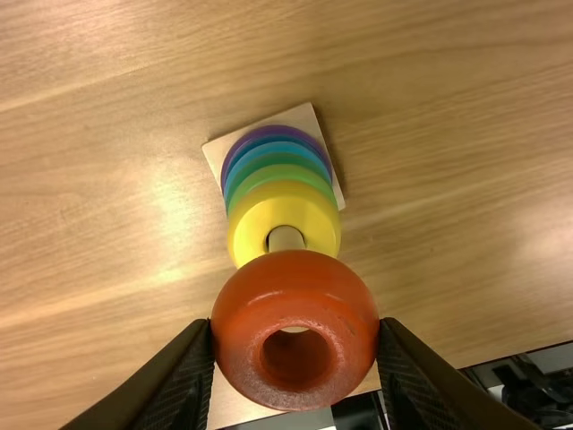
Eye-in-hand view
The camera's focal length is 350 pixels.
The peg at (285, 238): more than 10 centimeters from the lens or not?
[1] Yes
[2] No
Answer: 1
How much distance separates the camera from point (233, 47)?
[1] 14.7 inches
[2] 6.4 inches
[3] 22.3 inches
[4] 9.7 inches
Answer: 4
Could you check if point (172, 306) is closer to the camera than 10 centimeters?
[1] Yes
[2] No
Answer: 2
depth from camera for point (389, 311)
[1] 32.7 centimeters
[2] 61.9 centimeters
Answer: 1
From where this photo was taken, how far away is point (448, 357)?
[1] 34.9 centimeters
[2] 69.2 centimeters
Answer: 1
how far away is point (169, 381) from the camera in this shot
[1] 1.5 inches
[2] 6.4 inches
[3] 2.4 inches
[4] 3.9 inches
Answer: 3
